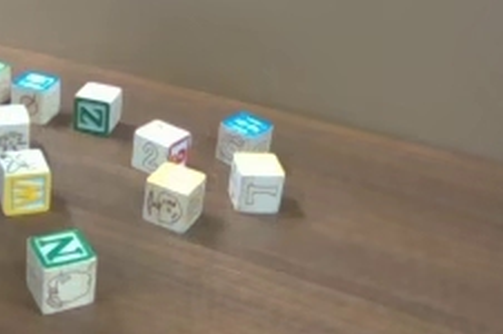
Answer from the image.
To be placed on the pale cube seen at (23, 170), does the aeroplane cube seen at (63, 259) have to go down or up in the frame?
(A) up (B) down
A

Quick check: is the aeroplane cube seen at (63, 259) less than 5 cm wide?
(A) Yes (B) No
A

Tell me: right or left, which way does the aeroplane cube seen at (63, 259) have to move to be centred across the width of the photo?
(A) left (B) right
B

